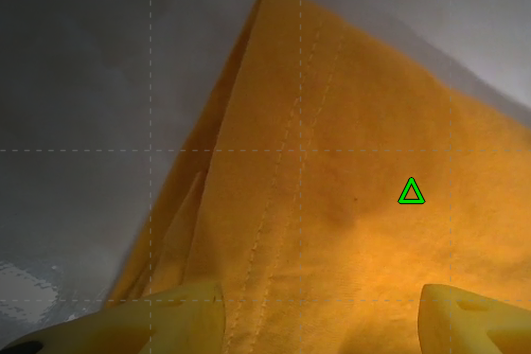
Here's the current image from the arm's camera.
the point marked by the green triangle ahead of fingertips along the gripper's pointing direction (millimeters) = 31
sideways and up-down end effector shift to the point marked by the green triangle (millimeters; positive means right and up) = 25, 11
